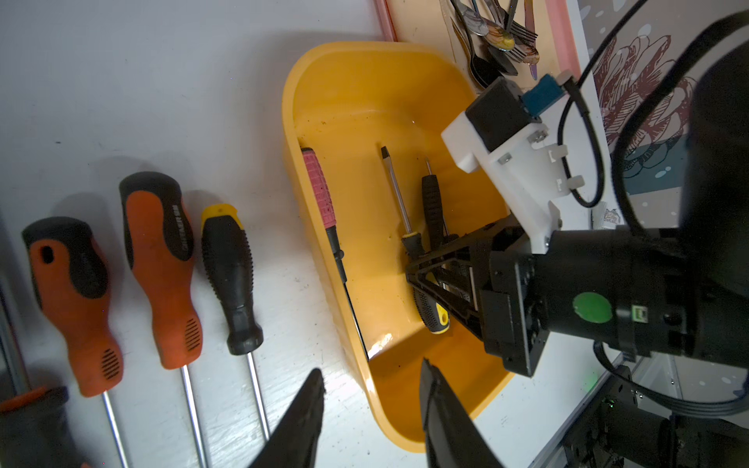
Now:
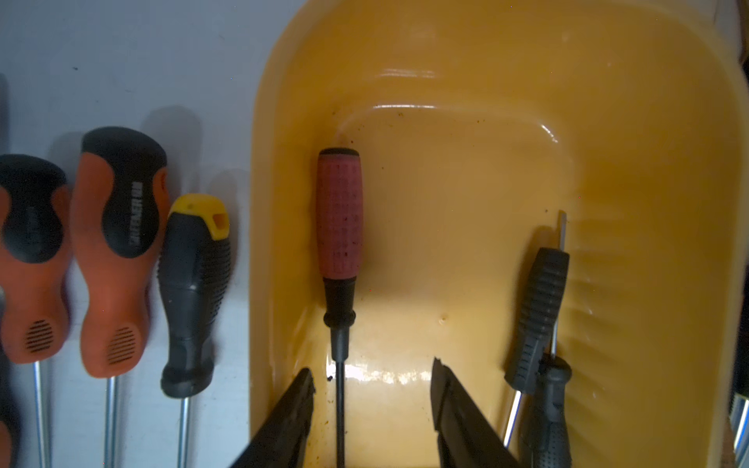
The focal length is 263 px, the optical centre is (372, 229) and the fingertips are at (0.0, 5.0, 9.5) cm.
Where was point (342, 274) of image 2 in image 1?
[329, 223]
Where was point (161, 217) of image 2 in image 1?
[193, 228]
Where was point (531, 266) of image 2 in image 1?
[421, 190]
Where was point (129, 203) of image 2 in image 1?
[175, 221]
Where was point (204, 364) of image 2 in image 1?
[256, 324]
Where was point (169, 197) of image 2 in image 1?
[187, 216]
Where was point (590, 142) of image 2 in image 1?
[423, 116]
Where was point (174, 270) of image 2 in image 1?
[221, 257]
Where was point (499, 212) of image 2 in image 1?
[395, 166]
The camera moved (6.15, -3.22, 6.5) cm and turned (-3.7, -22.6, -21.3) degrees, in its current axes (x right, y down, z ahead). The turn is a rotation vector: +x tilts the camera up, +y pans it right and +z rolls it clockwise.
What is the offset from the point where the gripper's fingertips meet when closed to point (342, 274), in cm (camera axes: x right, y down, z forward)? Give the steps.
Same point in image 1: (329, 223)
Lens distortion: small
Corrected for the turn = (329, 223) rotated by (3.7, 22.6, 21.3) degrees = (440, 210)
Shift in x = 440 - 342 = 98 px
Pixels from centre = 440 - 372 = 68 px
Depth = (focal length * move right - pixels from centre * move ahead) / shift = (263 * 6.15 - 68 * 6.5) / 98 = (1617.45 - 442) / 98 = 1175.45 / 98 = 12.0 cm
Right of the camera: about -1.4 cm
Down from the camera: about 1.9 cm
Offset = (right, down, depth) - fingertips = (-1.4, 1.9, 12.0) - (0.0, 5.0, 9.5) = (-1.4, -3.1, 2.5) cm
Is that point where the fingertips would close? no
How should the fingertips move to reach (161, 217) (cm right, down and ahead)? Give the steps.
Same point in image 1: (193, 228)
Lens distortion: small
Corrected for the turn = (193, 228) rotated by (3.7, 22.6, 21.3) degrees = (328, 174)
Shift in x = 328 - 161 = 167 px
Pixels from centre = 328 - 372 = -44 px
Depth = (focal length * move right - pixels from centre * move ahead) / shift = (263 * 6.15 - (-44) * 6.5) / 167 = (1617.45 - (-286)) / 167 = 1903.45 / 167 = 11.4 cm
Right of the camera = (x - centre x) * depth / focal length = (161 - 372) * 11.4 / 263 = -9.1 cm
Down from the camera = (y - centre y) * depth / focal length = (217 - 229) * 11.4 / 263 = -0.5 cm
Offset = (right, down, depth) - fingertips = (-9.1, -0.5, 11.4) - (0.0, 5.0, 9.5) = (-9.1, -5.5, 1.9) cm
Is that point where the fingertips would close? no
